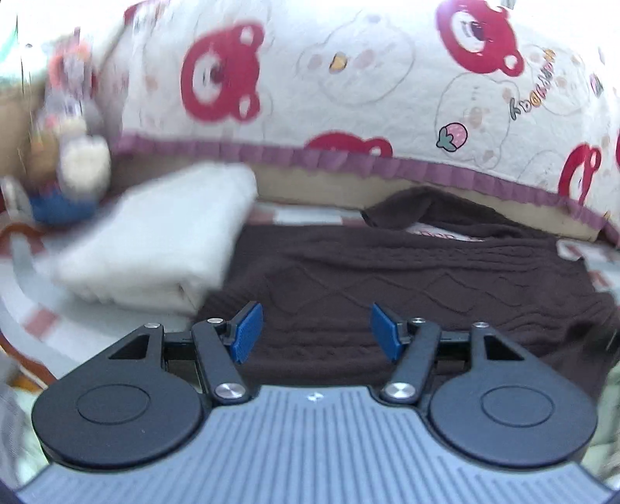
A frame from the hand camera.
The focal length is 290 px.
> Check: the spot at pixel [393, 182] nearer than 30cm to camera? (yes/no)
No
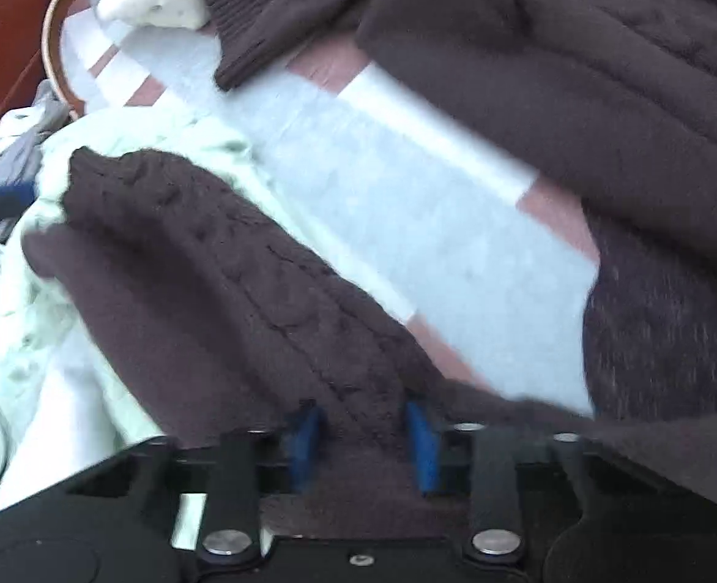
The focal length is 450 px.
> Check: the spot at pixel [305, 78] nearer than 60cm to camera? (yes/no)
Yes
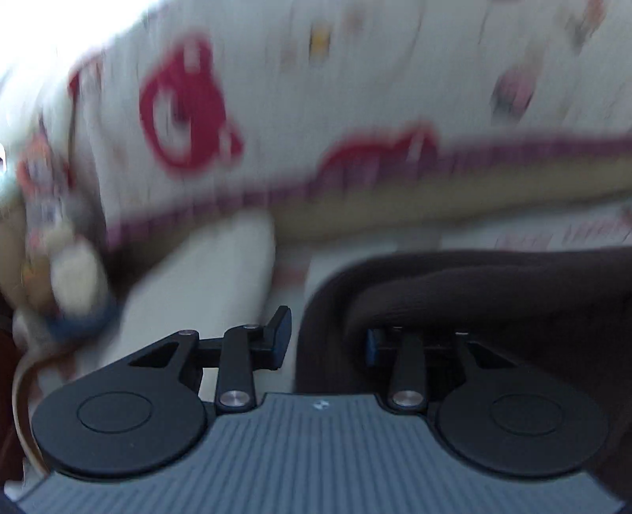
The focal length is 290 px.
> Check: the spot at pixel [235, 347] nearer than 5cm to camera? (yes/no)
No
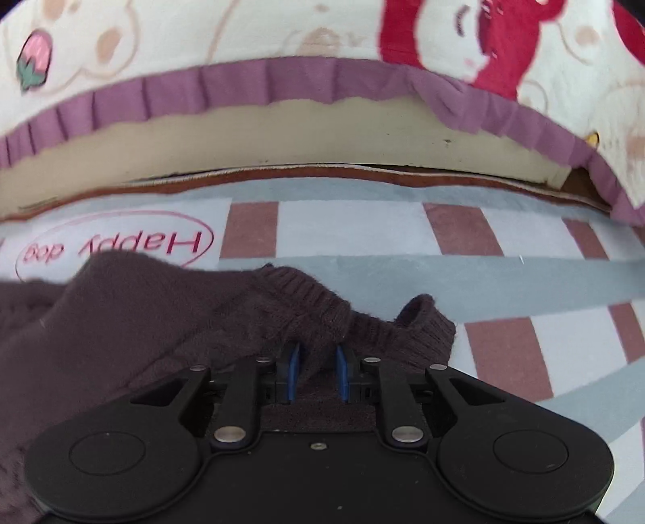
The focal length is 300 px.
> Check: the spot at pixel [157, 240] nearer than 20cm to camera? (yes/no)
No
